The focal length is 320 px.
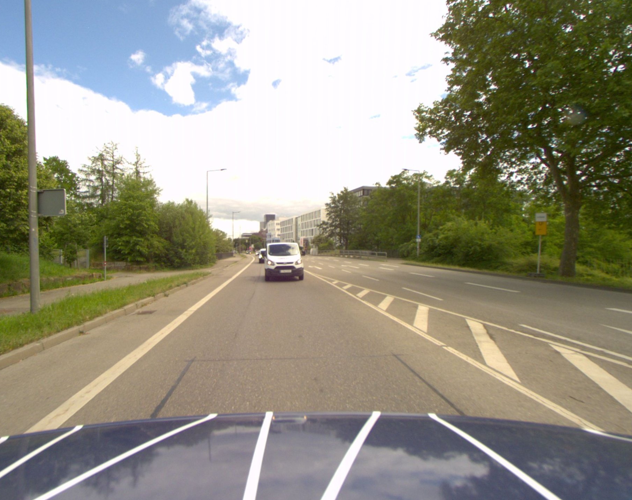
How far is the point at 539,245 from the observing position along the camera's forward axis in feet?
124

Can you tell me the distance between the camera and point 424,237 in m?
38.1

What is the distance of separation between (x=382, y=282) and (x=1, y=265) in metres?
18.7

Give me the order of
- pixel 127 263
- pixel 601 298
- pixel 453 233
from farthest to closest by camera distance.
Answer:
pixel 453 233, pixel 127 263, pixel 601 298

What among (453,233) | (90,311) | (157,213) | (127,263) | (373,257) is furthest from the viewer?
(373,257)

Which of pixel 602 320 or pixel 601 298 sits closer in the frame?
pixel 602 320

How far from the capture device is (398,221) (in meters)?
42.8

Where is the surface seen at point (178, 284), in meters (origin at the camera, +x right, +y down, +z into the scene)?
(-6.05, 1.50, 13.03)

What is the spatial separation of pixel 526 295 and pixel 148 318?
12272 mm

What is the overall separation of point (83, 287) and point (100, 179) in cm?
2693

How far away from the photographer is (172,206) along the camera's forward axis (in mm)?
31105

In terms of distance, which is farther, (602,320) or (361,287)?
(361,287)

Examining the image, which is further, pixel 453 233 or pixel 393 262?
pixel 393 262

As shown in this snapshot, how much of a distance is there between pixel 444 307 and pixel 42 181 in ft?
55.0

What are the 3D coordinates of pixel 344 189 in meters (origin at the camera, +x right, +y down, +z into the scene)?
(5.75, -13.81, 75.30)

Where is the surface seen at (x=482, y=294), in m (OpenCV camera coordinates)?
(5.74, 1.58, 12.21)

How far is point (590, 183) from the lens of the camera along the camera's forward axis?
53.4ft

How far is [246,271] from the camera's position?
24.8m

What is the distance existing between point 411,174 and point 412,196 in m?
3.85

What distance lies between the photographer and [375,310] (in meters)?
8.90

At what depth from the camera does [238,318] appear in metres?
7.64

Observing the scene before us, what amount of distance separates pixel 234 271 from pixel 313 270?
246 inches

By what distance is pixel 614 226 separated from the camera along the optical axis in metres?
17.4
